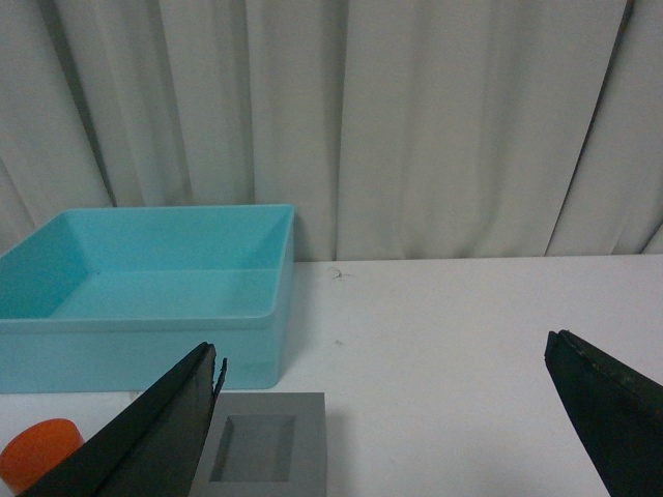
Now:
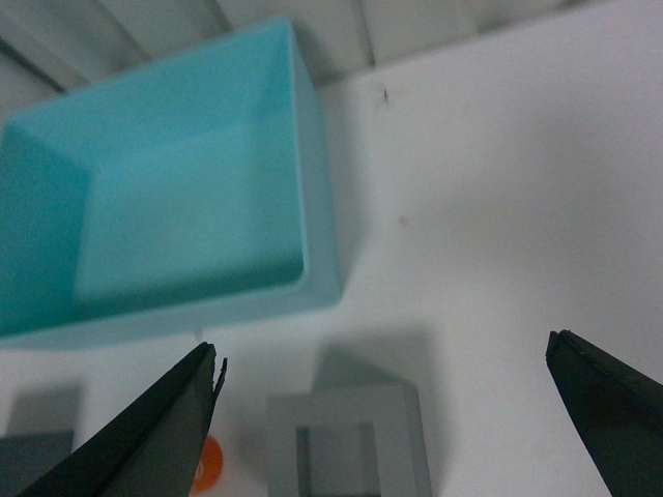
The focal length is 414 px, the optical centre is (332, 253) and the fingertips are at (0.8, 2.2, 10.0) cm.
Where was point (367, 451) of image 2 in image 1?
[283, 448]
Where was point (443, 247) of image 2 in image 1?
[366, 361]
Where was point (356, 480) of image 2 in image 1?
[267, 470]
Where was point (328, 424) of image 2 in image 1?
[258, 416]
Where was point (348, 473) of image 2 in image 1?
[261, 463]
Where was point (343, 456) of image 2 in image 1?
[261, 449]
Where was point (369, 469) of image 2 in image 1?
[281, 460]
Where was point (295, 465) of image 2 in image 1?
[216, 451]
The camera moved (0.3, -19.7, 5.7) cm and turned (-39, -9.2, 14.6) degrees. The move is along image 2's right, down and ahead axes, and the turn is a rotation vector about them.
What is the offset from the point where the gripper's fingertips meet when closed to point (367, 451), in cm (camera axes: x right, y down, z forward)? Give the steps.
Same point in image 1: (283, 448)
Lens distortion: small
With the camera's turn undone = (283, 448) rotated by (39, 9.2, -14.6) degrees = (364, 151)
Disparity in y = 151 - 451 = -300 px
Pixels from centre = 151 - 253 = -102 px
Depth = (focal length * move down - pixels from centre * move ahead) / disparity = (414 * (-19.7) - (-102) * 5.7) / (-300) = (-8155.8 - (-581.4)) / (-300) = -7574.4 / (-300) = 25.2 cm
Right of the camera = (x - centre x) * depth / focal length = (367 - 332) * 25.2 / 414 = 2.1 cm
Down from the camera = (y - centre y) * depth / focal length = (451 - 253) * 25.2 / 414 = 12.1 cm
From the fingertips = (right, down, depth) - fingertips = (2.1, 12.1, 25.2) - (0.8, 2.2, 10.0) = (1.3, 9.9, 15.2) cm
Between the fingers? no
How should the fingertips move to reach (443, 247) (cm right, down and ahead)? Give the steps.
Same point in image 1: (366, 361)
Lens distortion: small
With the camera's turn undone = (366, 361) rotated by (39, 9.2, -14.6) degrees = (431, 43)
Disparity in y = 43 - 247 = -204 px
Pixels from centre = 43 - 253 = -210 px
Depth = (focal length * move down - pixels from centre * move ahead) / disparity = (414 * (-19.7) - (-210) * 5.7) / (-204) = (-8155.8 - (-1197)) / (-204) = -6958.8 / (-204) = 34.1 cm
Right of the camera = (x - centre x) * depth / focal length = (443 - 332) * 34.1 / 414 = 9.1 cm
Down from the camera = (y - centre y) * depth / focal length = (247 - 253) * 34.1 / 414 = -0.5 cm
From the fingertips = (right, down, depth) - fingertips = (9.1, -0.5, 34.1) - (0.8, 2.2, 10.0) = (8.3, -2.7, 24.1) cm
Between the fingers? no
